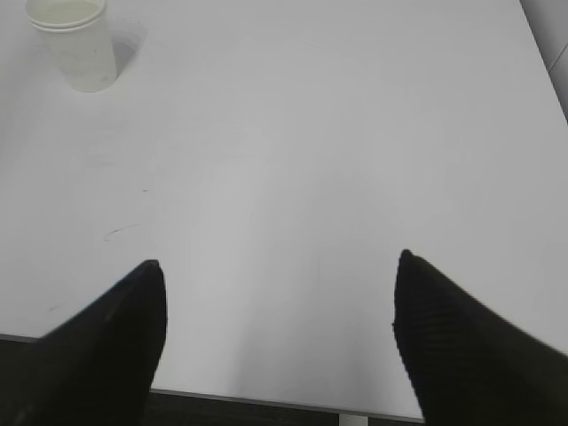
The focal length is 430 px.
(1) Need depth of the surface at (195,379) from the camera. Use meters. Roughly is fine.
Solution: The surface at (195,379) is at a depth of 0.31 meters.
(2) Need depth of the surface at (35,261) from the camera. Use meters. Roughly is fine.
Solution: The surface at (35,261) is at a depth of 0.35 meters.
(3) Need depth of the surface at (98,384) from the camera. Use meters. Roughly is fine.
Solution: The surface at (98,384) is at a depth of 0.08 meters.
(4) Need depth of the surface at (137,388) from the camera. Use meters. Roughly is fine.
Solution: The surface at (137,388) is at a depth of 0.09 meters.
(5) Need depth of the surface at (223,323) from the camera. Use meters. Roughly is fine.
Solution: The surface at (223,323) is at a depth of 0.33 meters.
